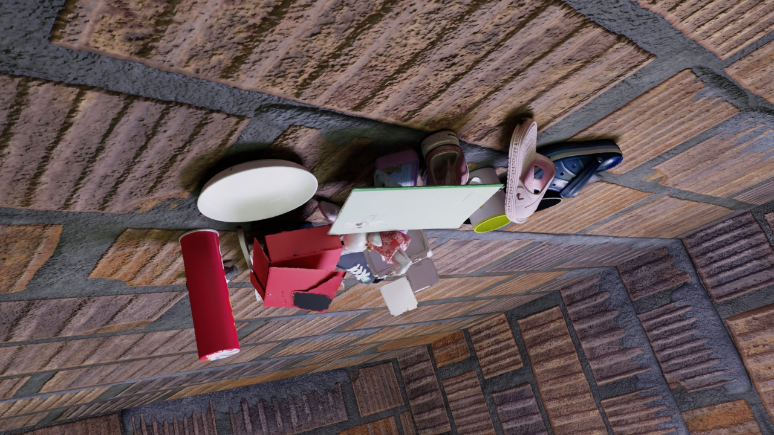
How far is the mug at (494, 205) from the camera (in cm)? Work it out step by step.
Edges: (480, 168), (491, 230)
Actual size across the line of sight ≈ 12.6 cm
Size in the image = √((491 − 480)² + (230 − 168)²) = 63 px
Focal length ≈ 550 px
Distance from the camera = focal length × actual size ÷ size in the image = 550 × 12.6 ÷ 63 = 110.0 cm
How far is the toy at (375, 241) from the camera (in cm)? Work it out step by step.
Edges: (323, 215), (408, 257)
Actual size across the line of sight ≈ 17.7 cm
Size in the image = √((408 − 323)² + (257 − 215)²) = 95 px
Distance from the camera = focal length × actual size ÷ size in the image = 550 × 17.7 ÷ 95 = 102.5 cm
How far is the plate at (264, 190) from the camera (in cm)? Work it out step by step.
Edges: (197, 200), (317, 180)
Actual size across the line of sight ≈ 18.8 cm
Size in the image = √((317 − 197)² + (200 − 180)²) = 122 px
Distance from the camera = focal length × actual size ÷ size in the image = 550 × 18.8 ÷ 122 = 84.8 cm
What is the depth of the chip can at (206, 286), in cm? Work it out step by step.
Edges: (197, 229), (219, 359)
Actual size across the line of sight ≈ 23.1 cm
Size in the image = √((219 − 197)² + (359 − 229)²) = 132 px
Distance from the camera = focal length × actual size ÷ size in the image = 550 × 23.1 ÷ 132 = 96.2 cm
